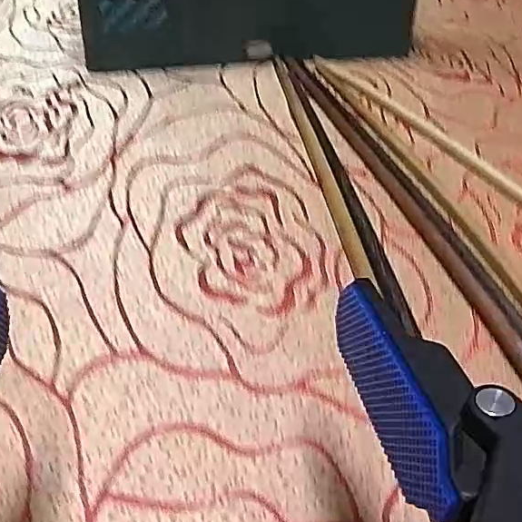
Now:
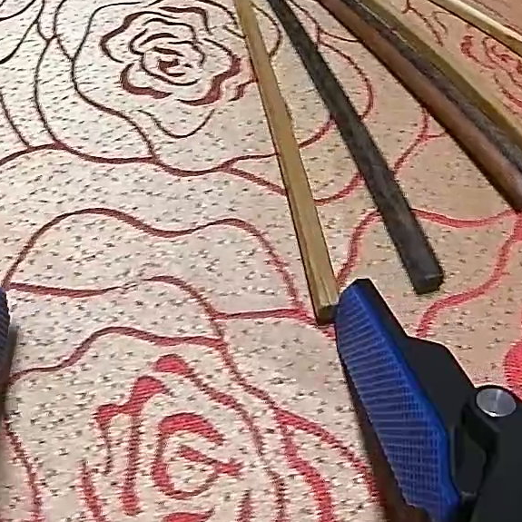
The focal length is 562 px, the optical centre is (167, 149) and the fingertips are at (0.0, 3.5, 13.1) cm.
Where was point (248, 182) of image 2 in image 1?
[319, 401]
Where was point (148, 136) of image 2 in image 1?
[228, 348]
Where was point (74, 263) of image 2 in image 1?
[166, 478]
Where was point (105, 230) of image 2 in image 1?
[192, 446]
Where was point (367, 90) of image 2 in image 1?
[426, 296]
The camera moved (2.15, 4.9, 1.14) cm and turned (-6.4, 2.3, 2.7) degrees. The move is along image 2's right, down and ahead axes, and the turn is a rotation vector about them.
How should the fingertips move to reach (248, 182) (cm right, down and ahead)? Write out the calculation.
Same point in image 1: (319, 401)
Lens distortion: too large to triangulate
Depth ≈ 15.7 cm
Right of the camera = (x − centre x) × depth ÷ focal length = (248 − 167) × 15.7 ÷ 562 = 2.3 cm
Down from the camera = (y − centre y) × depth ÷ focal length = (182 − 149) × 15.7 ÷ 562 = 0.9 cm
From the fingertips = (right, down, depth) − fingertips = (2.3, 0.9, 15.7) − (0.0, 3.5, 13.1) = (2.3, -2.6, 2.6) cm
Between the fingers? no
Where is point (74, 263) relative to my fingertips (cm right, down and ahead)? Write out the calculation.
Same point in image 1: (166, 478)
Lens distortion: too large to triangulate
Depth ≈ 13.9 cm
Right of the camera = (x − centre x) × depth ÷ focal length = (74 − 167) × 13.9 ÷ 562 = -2.3 cm
Down from the camera = (y − centre y) × depth ÷ focal length = (263 − 149) × 13.9 ÷ 562 = 2.8 cm
From the fingertips = (right, down, depth) − fingertips = (-2.3, 2.8, 13.9) − (0.0, 3.5, 13.1) = (-2.3, -0.7, 0.8) cm
Between the fingers? maybe
